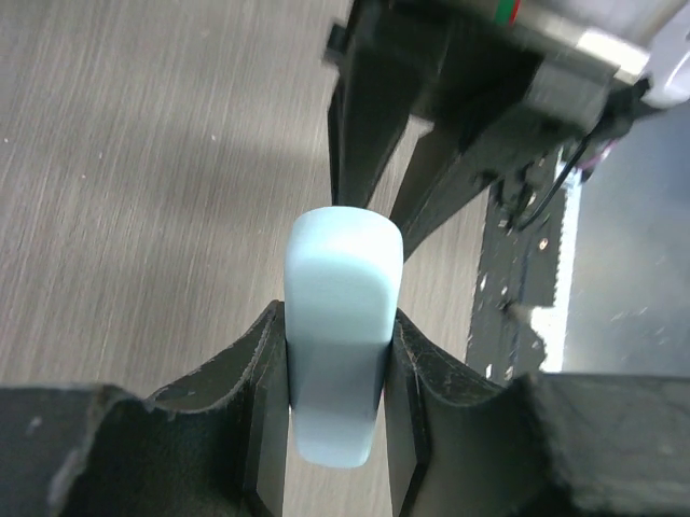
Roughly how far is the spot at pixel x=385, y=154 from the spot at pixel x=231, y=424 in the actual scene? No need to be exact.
About 4 in.
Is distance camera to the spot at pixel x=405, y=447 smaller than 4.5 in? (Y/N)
Y.
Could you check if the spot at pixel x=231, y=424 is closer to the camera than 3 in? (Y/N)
Y.
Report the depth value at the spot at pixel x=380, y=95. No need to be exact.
About 5 in.
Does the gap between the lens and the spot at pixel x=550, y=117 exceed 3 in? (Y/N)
Y.
